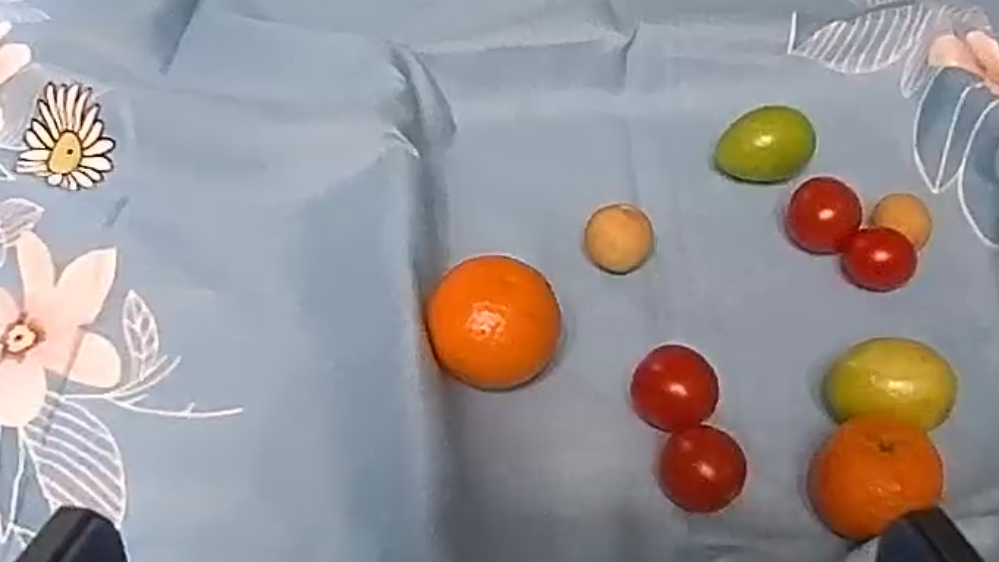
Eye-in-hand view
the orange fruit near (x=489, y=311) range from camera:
29.2 cm
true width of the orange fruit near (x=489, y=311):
4.5 cm
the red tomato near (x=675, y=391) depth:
28.8 cm
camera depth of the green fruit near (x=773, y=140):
37.3 cm
